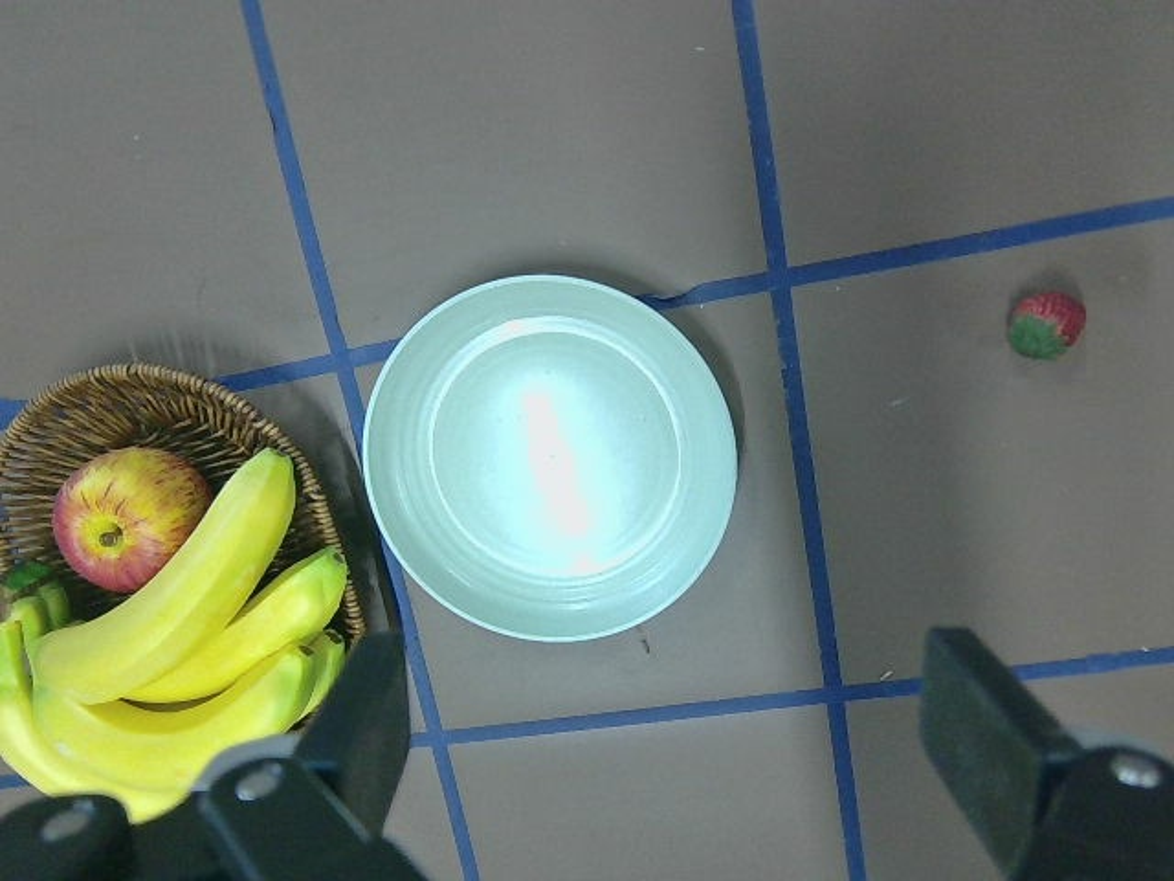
To fit around the pale mint plate at [553, 459], the fingers should spread 19.6 cm.
A straight line from the strawberry at [1046, 329] to the pale mint plate at [553, 459] would be 24.9 cm long.
Between the pale mint plate at [553, 459] and the strawberry at [1046, 329], the one that comes first in depth is the strawberry.
